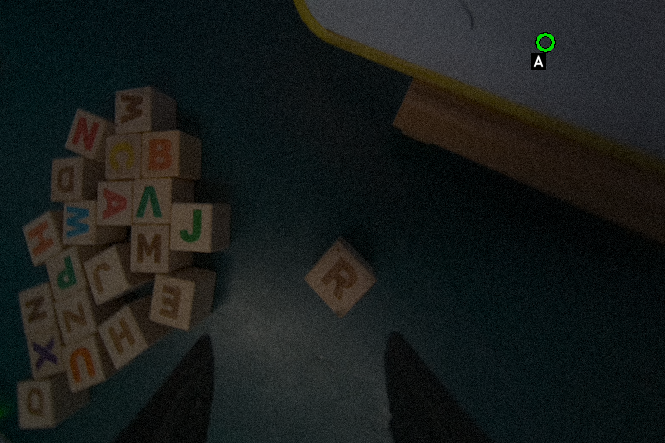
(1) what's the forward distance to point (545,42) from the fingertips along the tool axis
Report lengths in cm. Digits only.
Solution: 6.8
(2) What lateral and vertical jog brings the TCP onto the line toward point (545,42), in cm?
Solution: right: 9.8; up: 8.9
